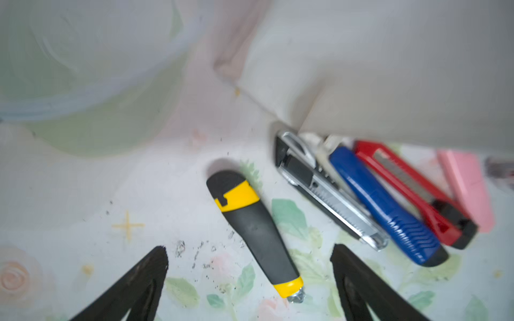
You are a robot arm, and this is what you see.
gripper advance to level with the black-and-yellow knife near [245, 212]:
2.7 in.
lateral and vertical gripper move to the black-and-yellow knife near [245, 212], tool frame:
Left: 0.2 in, down: 1.4 in.
